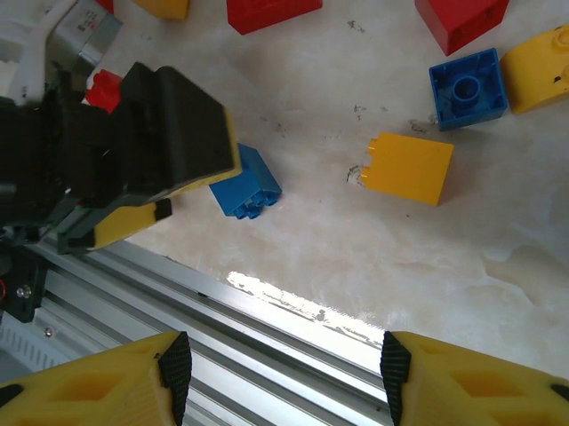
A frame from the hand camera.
To line up with the yellow-orange lego @ [407, 168], the gripper should sidestep right.
Toward the blue brick @ [468, 90], the yellow-orange lego @ [407, 168] must move in the image in this vertical direction: up.
In image coordinates, the gripper lies on the following side of the blue brick @ [468, 90]: left.
Measured along the camera's axes, the move that sends the blue brick @ [468, 90] to where the small red lego @ [455, 21] is comes to 1.2 centimeters to the left, 3.1 centimeters up and 1.1 centimeters back.
